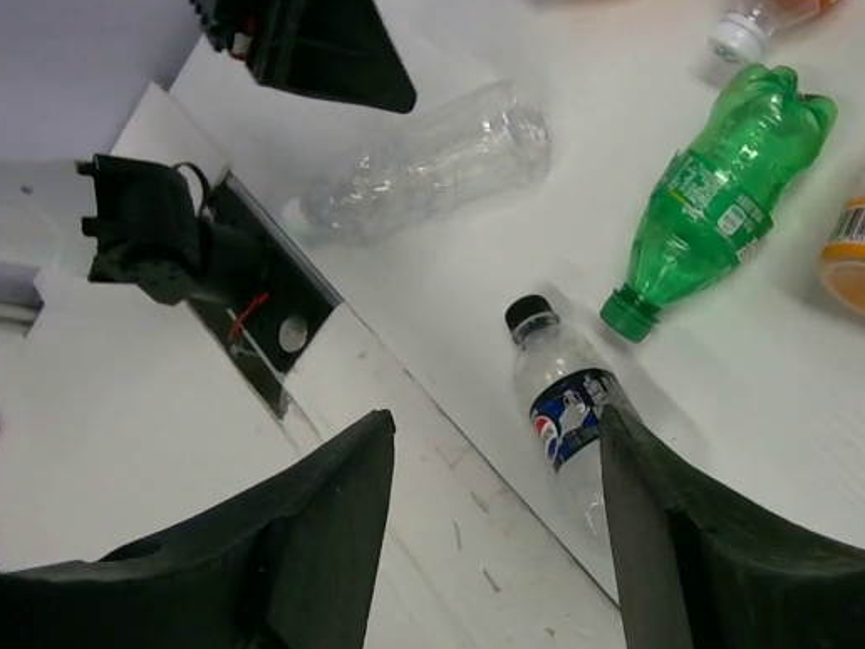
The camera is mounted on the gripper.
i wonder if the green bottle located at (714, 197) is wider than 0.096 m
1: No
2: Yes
1
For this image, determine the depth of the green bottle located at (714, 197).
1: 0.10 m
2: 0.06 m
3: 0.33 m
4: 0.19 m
3
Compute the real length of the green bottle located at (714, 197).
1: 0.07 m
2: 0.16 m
2
